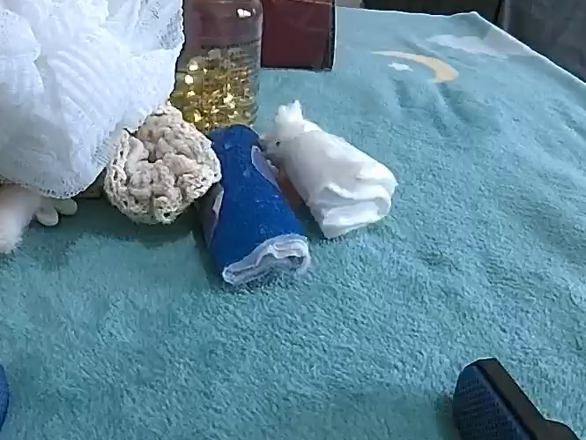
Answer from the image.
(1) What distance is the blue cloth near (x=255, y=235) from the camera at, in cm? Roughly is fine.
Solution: approximately 14 cm
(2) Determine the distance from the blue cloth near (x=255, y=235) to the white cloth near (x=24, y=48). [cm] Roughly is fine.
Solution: approximately 7 cm
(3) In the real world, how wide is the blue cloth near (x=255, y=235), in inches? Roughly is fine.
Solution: approximately 1 in
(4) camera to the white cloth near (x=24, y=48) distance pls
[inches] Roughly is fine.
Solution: approximately 5 in
